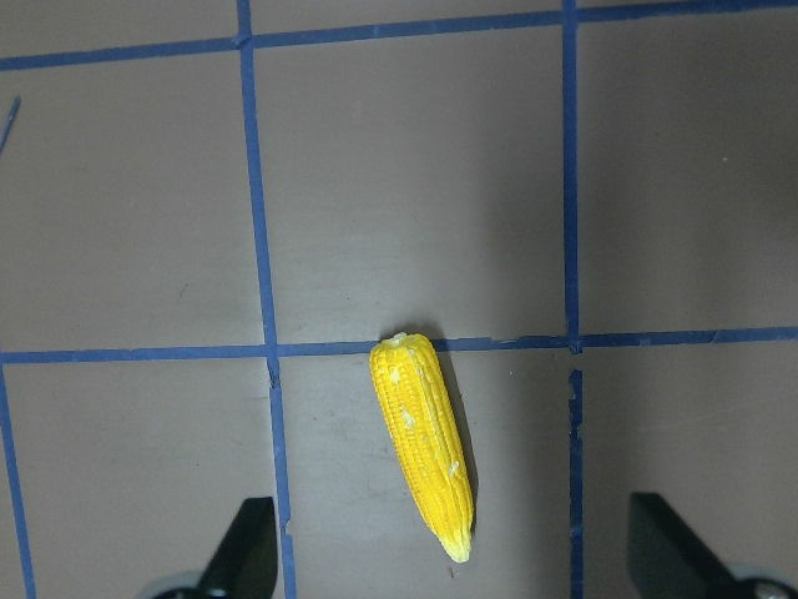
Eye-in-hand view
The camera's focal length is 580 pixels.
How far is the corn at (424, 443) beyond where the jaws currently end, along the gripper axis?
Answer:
Still 24.4 cm.
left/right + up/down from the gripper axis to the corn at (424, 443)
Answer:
Go 0.1 cm to the right and 7.1 cm down.
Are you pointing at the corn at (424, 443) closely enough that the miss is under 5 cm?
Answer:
no
